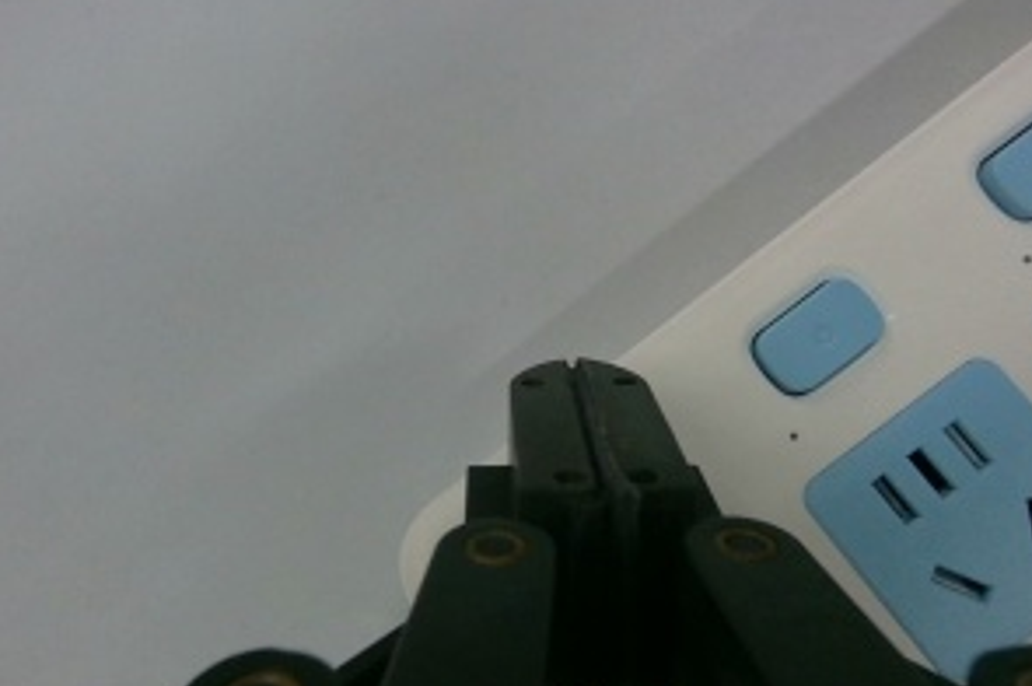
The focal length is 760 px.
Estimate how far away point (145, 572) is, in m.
0.157
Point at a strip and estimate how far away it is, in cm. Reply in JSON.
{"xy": [960, 421], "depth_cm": 10.9}
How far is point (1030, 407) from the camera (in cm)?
10.8
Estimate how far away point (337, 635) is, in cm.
15.0
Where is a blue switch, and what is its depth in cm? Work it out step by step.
Position in the image: (820, 334)
Edge pixels: (766, 376), (868, 296)
Size in the image = sqrt((868 - 766)**2 + (376 - 296)**2) = 130 px
True size ~ 1.9 cm
Distance = focal length * true size / size in the image = 760 * 1.9 / 130 = 11.1 cm
